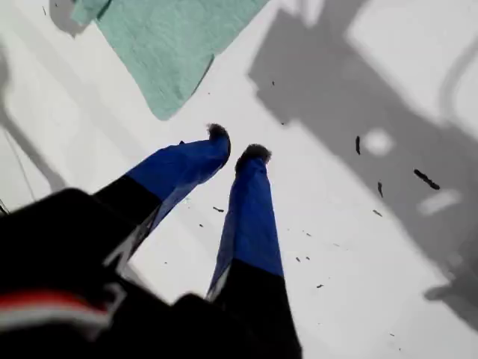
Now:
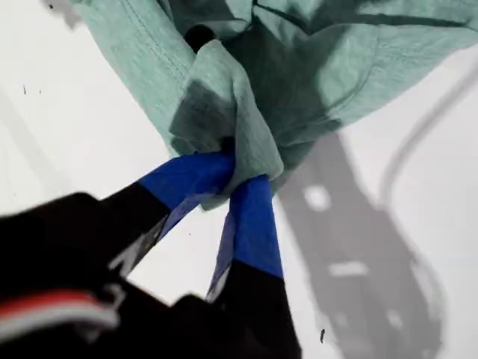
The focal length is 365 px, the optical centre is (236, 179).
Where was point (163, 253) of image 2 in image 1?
[185, 126]
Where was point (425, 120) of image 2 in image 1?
out of view
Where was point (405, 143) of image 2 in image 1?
out of view
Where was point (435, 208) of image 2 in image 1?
out of view
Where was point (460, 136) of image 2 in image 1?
out of view
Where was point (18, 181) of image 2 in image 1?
[54, 106]
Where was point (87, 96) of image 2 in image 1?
out of view
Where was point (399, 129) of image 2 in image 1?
out of view
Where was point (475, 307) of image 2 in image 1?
out of view
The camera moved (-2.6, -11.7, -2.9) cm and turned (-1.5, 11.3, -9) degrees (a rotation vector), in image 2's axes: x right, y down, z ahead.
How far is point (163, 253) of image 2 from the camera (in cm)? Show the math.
Same point in image 1: (185, 126)
Lens distortion: small
With the camera's turn undone = (185, 126) rotated by (1.5, -11.3, 9) degrees = (119, 100)
Parallax in y = 100 - 253 = -153 px
Pixels from centre = 100 - 179 = -79 px
Depth = (focal length * move down - pixels from centre * move ahead) / parallax = (365 * (-11.7) - (-79) * (-2.9)) / (-153) = (-4270.5 - 229.1) / (-153) = -4499.6 / (-153) = 29.4 cm
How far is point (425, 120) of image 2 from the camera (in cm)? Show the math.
Same point in image 1: out of view, so can't triangulate
Estimated depth: about 17.3 cm
